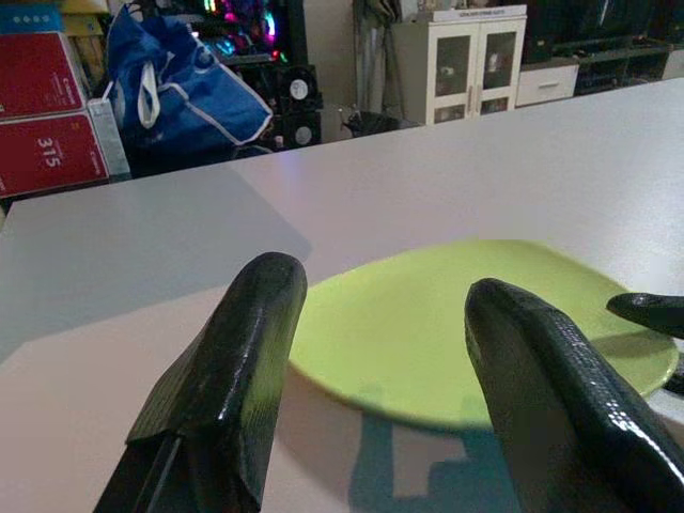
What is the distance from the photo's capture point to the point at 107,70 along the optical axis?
0.759m

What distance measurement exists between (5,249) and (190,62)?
48.8 cm

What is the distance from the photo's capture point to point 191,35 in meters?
0.801

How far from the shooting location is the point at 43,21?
64.7cm

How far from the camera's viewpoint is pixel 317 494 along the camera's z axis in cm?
19.9

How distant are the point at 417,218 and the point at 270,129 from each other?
0.551 meters

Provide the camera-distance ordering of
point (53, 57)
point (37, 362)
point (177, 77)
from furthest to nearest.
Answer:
point (177, 77) → point (53, 57) → point (37, 362)

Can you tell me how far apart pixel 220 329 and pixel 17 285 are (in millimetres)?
427

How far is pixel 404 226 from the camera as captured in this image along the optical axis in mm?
450

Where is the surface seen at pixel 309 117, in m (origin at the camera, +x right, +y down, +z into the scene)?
(-0.091, -0.358, 1.101)

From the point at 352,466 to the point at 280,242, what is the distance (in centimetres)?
26.5

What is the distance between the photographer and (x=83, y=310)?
0.351 m

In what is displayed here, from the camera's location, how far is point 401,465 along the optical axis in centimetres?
20.8

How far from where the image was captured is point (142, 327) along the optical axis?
12.79 inches

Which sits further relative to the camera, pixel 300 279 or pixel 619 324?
pixel 619 324

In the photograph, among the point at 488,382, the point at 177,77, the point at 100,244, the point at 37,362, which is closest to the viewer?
the point at 488,382

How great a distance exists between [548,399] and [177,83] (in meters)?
0.840

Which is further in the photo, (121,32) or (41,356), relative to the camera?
(121,32)

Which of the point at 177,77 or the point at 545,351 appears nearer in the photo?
the point at 545,351

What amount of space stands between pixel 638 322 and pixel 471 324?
18.4cm

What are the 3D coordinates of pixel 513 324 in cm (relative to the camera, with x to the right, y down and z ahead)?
(3.0, 1.2, 7.8)

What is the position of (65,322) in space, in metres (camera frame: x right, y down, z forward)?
(-0.218, 0.050, 0.338)

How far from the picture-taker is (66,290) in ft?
1.254
